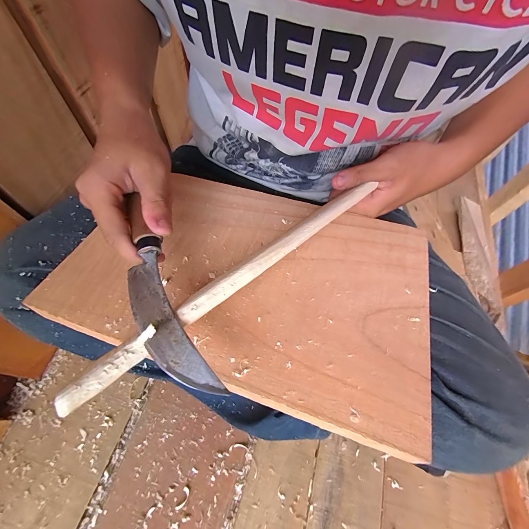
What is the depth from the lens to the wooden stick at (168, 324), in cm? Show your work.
Edge pixels: (58, 414), (376, 183)
Actual size across the view ≈ 29.6 cm
Apparent size = √((376 - 58)² + (414 - 183)²) = 393 px
Focal length ≈ 270 px
Depth = focal length × actual size / apparent size = 270 × 29.6 / 393 = 20.3 cm
